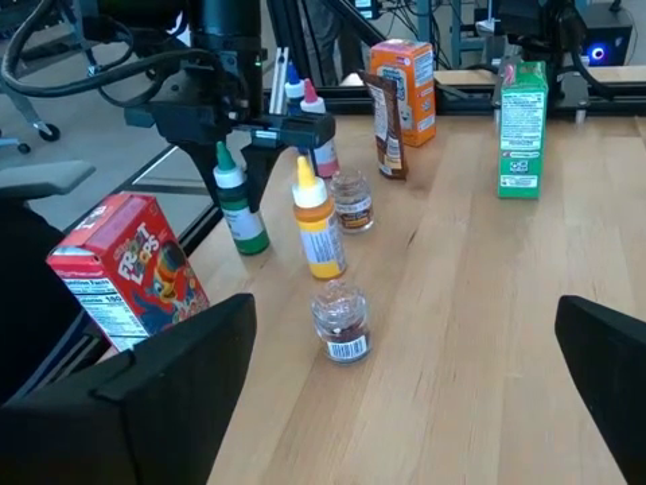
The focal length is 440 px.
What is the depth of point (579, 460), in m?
0.258
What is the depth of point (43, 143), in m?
3.107
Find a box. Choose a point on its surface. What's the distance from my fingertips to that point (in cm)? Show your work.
Where the fingertips would meet: pixel (411, 314), depth ≈ 10.9 cm
Box: pixel (119, 262), depth ≈ 29.3 cm
Forward = object depth - fingertip depth = 29.3 - 10.9 = 18.4 cm
Right of the fingertips ≈ -17.9 cm
Down from the fingertips ≈ -0.3 cm
Straight-line distance = √(forward² + right² + down²) = √(18.4² + (-17.9)² + (-0.3)²) = 25.7 cm
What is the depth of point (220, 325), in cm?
8.6
